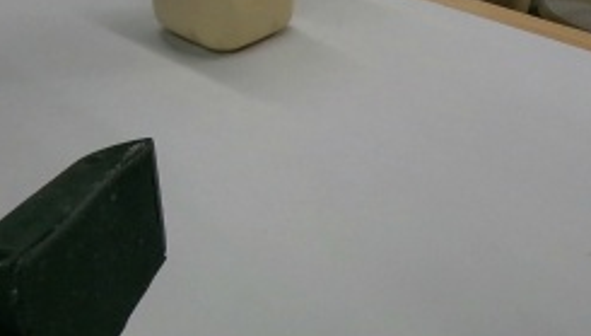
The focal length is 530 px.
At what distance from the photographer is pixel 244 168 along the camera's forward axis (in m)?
0.269

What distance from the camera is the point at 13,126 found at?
11.65 inches

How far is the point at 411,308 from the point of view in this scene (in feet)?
0.664

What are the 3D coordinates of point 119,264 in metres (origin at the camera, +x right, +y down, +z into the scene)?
(-0.026, 0.014, 0.083)

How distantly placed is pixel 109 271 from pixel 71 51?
0.325m

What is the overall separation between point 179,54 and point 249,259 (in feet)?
0.637

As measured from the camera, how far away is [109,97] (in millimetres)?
319

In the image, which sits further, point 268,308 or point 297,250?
point 297,250

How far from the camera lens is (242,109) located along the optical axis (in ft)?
1.023

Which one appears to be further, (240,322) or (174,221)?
(174,221)

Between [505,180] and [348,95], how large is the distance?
0.112 m

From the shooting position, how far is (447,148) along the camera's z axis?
284 mm

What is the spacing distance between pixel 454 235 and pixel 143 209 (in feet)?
0.566

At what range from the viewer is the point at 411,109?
1.032 ft

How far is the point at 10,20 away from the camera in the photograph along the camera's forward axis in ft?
1.322

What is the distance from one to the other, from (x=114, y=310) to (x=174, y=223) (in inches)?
6.20

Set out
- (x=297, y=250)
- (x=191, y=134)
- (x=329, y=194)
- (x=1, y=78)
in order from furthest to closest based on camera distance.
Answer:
(x=1, y=78)
(x=191, y=134)
(x=329, y=194)
(x=297, y=250)

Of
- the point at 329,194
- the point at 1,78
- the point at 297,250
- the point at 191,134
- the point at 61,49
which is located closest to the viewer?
the point at 297,250

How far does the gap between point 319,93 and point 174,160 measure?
103 millimetres

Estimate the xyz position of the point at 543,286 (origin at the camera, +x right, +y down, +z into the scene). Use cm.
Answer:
(10.2, 4.9, 21.0)

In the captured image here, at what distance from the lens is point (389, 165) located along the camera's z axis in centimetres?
27.2

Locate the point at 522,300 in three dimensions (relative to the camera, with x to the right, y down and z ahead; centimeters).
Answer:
(9.0, 5.3, 20.4)

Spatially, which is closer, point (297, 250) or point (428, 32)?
point (297, 250)
